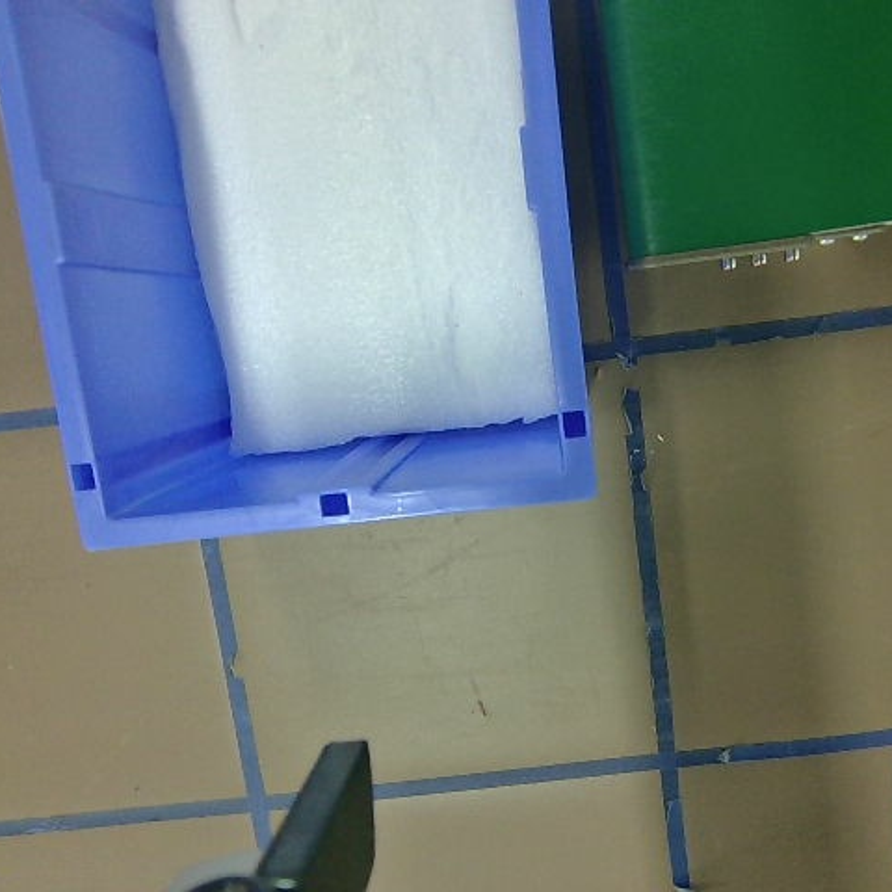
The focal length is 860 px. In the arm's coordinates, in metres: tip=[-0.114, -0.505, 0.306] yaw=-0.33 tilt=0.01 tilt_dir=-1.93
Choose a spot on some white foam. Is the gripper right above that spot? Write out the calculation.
White foam: at (352, 157)
Where the gripper would land: (587, 486)
Gap right in the picture ~ -0.107 m
Gap up in the picture ~ 0.165 m
Picture right, in the arm's axes = (cos(yaw), sin(yaw)) = (cos(-0.33), sin(-0.33)) = (0.946, -0.324)
Picture up, in the arm's axes = (-sin(yaw), cos(yaw)) = (0.324, 0.946)
Move = gap right * picture right + gap up * picture up = -0.107 * (0.946, -0.324) + 0.165 * (0.324, 0.946) = (-0.048, 0.191) m
New position = tip + move = (-0.114, -0.505) + (-0.048, 0.191) = (-0.162, -0.314) m
Length of the move = sqrt((-0.048)**2 + 0.191**2) = 0.197 m
Lined up (within 0.02 m)? 0.197 >= 0.02, so no
